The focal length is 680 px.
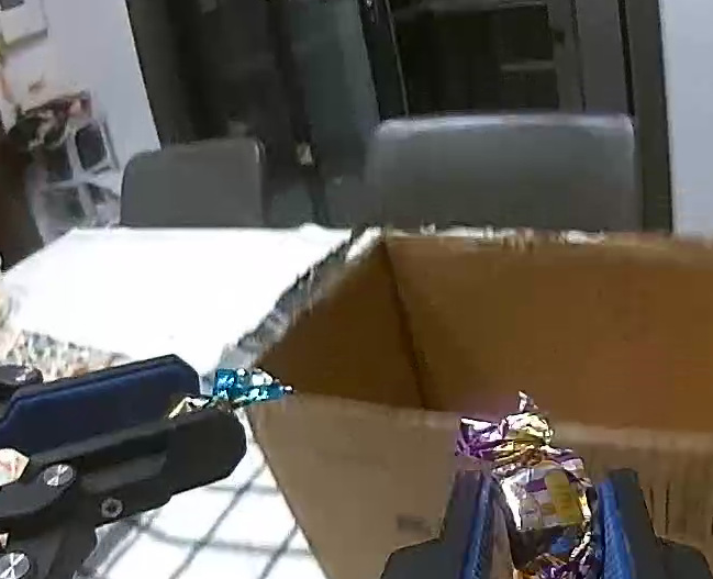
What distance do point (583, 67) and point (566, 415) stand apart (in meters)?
1.338

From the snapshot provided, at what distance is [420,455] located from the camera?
0.242 m

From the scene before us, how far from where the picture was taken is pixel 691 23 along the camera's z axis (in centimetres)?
113.9

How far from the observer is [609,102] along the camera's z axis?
1441 mm

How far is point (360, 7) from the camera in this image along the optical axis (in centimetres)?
164.4

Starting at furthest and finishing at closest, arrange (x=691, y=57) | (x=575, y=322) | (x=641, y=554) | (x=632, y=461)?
1. (x=691, y=57)
2. (x=575, y=322)
3. (x=632, y=461)
4. (x=641, y=554)

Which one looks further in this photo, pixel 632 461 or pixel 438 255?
pixel 438 255

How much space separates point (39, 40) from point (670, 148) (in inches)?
85.66

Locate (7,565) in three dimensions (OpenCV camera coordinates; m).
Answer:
(-0.065, 0.046, 0.102)

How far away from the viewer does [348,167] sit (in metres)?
1.943

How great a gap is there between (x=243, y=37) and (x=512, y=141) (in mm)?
1402

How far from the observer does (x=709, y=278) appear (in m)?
0.294

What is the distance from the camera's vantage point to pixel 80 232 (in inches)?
48.11

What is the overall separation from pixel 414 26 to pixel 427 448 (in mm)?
3643

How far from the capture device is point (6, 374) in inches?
6.77

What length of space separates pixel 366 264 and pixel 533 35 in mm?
3245

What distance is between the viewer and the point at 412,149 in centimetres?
82.9

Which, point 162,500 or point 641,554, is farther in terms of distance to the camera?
point 162,500

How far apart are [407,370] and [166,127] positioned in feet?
6.310

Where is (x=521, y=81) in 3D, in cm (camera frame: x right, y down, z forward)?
(82.5, -109.6, 336.3)

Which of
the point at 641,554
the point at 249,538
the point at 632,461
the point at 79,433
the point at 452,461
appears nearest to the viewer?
the point at 641,554

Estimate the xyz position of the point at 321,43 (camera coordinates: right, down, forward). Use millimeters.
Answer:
(-122, -668, 1784)

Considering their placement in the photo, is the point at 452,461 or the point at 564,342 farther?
the point at 564,342
